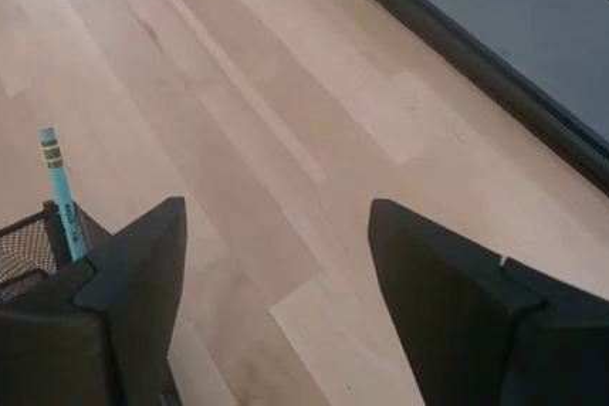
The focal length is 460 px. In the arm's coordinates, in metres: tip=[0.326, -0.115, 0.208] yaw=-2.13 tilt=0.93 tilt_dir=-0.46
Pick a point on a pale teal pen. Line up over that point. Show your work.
Pale teal pen: pixel (47, 141)
Spot straight below the gripper: (299, 362)
Error right in the image ~ -0.119 m
Error up in the image ~ 0.085 m
Image right, in the arm's axes = (cos(yaw), sin(yaw)) = (cos(-2.13), sin(-2.13)) = (-0.531, -0.848)
Image up, in the arm's axes = (-sin(yaw), cos(yaw)) = (0.848, -0.531)
Move = error right * image right + error up * image up = -0.119 * (-0.531, -0.848) + 0.085 * (0.848, -0.531) = (0.135, 0.056) m
Goal = tip + move = (0.326, -0.115) + (0.135, 0.056) = (0.461, -0.059) m
Length of the move = sqrt(0.135**2 + 0.056**2) = 0.146 m
Already lined up (within 0.02 m)? 0.146 >= 0.02, so no
